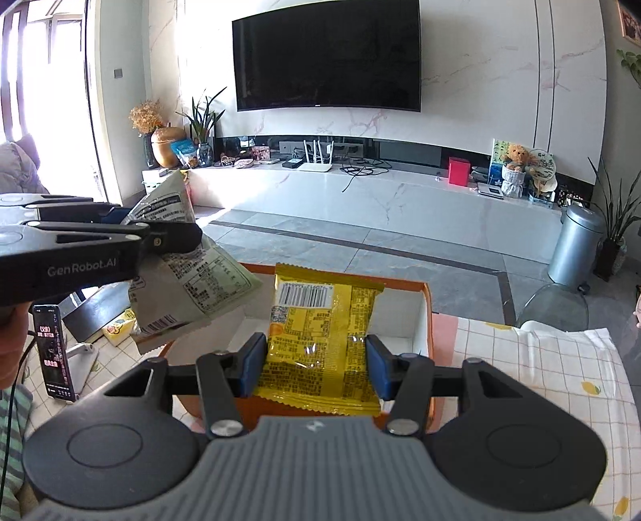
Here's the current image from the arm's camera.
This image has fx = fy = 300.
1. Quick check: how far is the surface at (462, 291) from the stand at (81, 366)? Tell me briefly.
Around 1.316 metres.
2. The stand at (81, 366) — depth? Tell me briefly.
Maybe 0.382 metres.
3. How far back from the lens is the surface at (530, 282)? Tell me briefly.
Looks like 1.206 metres.
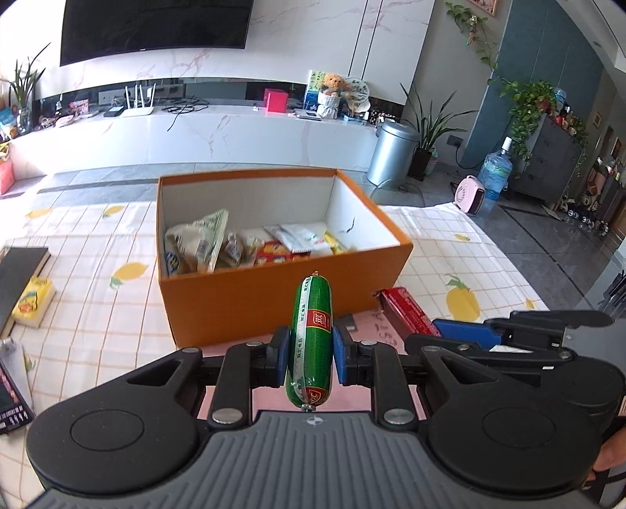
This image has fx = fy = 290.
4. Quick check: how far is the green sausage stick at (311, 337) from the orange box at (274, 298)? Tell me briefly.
Around 0.170 metres.
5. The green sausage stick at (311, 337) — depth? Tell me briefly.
Maybe 0.133 metres.
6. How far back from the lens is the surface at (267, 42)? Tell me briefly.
Looks like 1.341 metres.
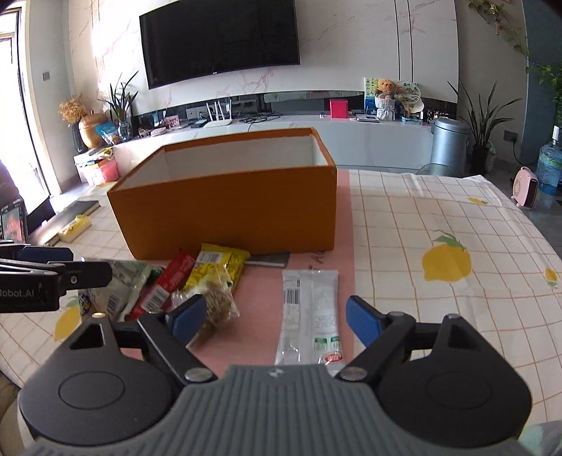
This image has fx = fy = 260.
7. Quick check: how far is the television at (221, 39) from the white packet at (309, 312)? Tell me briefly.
Around 1.853 metres.
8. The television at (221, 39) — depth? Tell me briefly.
Maybe 1.372 metres.
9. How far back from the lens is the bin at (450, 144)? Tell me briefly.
Looks like 1.221 metres.
